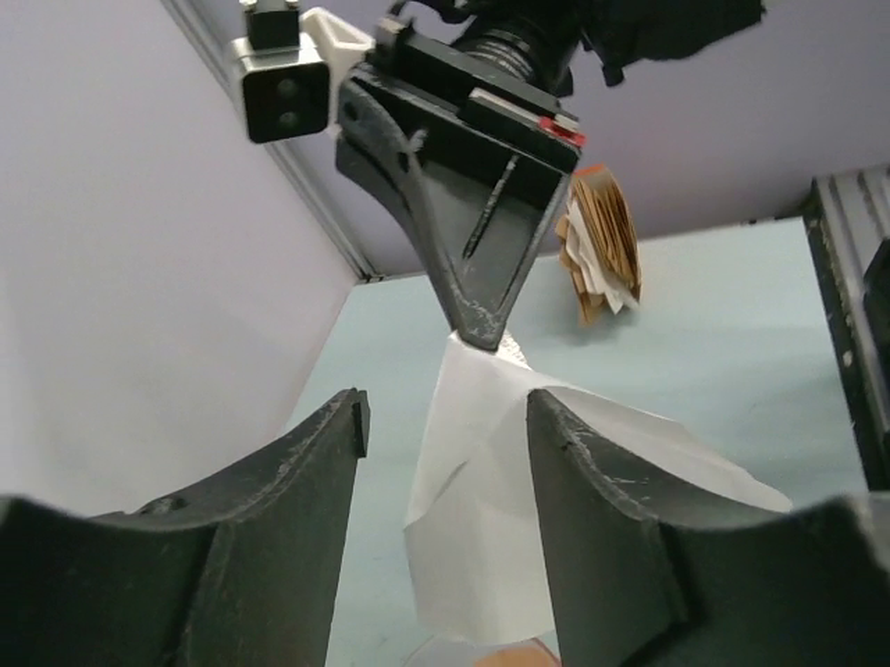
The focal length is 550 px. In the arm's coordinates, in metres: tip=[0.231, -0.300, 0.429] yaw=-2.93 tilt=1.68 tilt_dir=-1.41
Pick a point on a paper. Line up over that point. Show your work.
Paper: pixel (470, 527)
Where the gripper would land: (504, 487)
Offset right in the image ≈ -0.015 m
Offset up in the image ≈ -0.008 m
Image right, in the arm's axes = (cos(yaw), sin(yaw)) = (cos(-2.93), sin(-2.93)) = (-0.978, -0.210)
Image up, in the arm's axes = (-sin(yaw), cos(yaw)) = (0.210, -0.978)
Move = offset right · image right + offset up · image up = -0.015 · (-0.978, -0.210) + (-0.008) · (0.210, -0.978) = (0.013, 0.011) m
New position = tip + move = (0.231, -0.300) + (0.013, 0.011) = (0.244, -0.289) m
Distance to move = √(0.013² + 0.011²) = 0.017 m
Lined up to begin with (within 0.02 m)? 0.017 < 0.02, so yes
